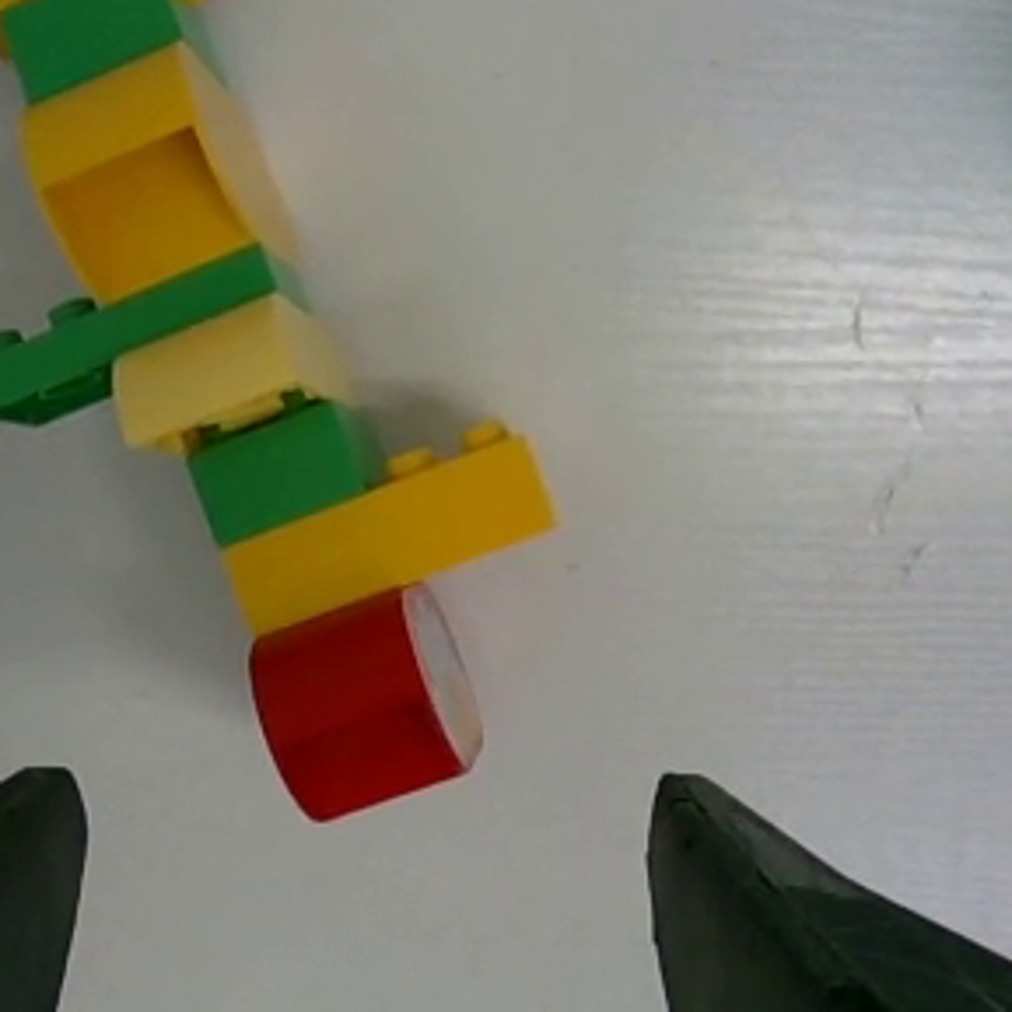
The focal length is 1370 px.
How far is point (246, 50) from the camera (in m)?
0.28
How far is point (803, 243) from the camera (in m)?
0.29
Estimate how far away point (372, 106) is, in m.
0.28
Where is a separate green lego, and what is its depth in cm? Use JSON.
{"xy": [26, 379], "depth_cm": 25.3}
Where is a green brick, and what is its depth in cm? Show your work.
Pixel: (117, 12)
Opposite edges: (22, 76), (191, 7)
Size in the image = sqrt((191 - 22)^2 + (76 - 7)^2) = 183 px
True size ≈ 3.3 cm
Depth = focal length * true size / size in the image = 1370 * 3.3 / 183 = 24.7 cm
